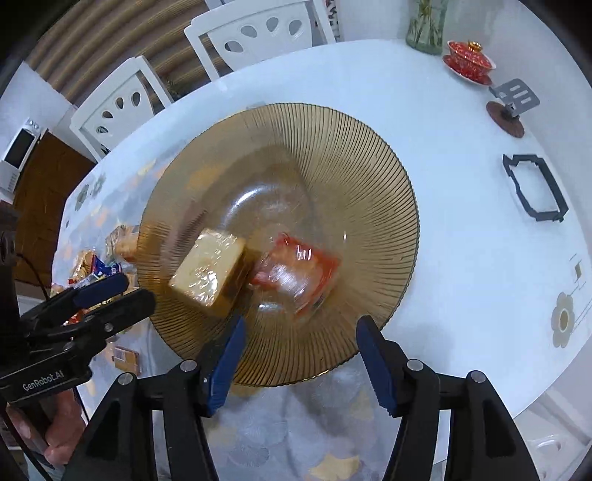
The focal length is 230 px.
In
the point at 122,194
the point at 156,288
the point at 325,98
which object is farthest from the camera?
the point at 122,194

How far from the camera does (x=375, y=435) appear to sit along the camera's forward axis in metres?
0.172

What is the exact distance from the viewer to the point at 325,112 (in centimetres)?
18.6

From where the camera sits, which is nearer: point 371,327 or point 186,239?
point 371,327

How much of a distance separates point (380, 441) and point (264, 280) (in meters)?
0.205

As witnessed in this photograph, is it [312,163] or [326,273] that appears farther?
[312,163]

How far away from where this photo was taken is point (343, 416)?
0.184 meters

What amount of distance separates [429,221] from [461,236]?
0.144 feet

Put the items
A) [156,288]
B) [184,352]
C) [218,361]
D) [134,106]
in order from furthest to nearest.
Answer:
[134,106]
[156,288]
[184,352]
[218,361]

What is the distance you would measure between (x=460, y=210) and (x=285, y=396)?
0.284 m

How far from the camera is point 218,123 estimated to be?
0.689ft

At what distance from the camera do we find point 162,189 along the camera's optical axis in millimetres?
213

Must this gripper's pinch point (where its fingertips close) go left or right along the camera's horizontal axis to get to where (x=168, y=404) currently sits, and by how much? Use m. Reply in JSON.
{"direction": "left", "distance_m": 0.041}

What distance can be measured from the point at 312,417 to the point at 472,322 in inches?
7.69

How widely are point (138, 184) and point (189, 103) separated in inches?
8.50

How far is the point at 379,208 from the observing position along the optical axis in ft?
0.590

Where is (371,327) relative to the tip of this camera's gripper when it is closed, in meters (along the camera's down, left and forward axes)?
(-0.007, -0.032, -0.033)

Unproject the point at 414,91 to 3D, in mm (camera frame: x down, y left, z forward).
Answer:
(-286, -198, 268)

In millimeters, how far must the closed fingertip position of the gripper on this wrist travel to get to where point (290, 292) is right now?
64

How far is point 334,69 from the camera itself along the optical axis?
0.311 metres

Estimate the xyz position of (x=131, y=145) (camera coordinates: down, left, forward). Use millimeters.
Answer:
(-279, 402, 390)

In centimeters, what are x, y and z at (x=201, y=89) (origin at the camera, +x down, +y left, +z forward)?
(-39.5, 22.0, 37.9)

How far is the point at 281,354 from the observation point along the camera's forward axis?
0.564ft

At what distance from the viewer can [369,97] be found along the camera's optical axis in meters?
0.278

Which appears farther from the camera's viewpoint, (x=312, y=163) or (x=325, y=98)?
(x=325, y=98)

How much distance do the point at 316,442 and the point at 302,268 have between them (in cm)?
18.2

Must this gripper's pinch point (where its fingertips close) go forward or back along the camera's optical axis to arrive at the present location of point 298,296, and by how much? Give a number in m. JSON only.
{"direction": "forward", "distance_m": 0.061}
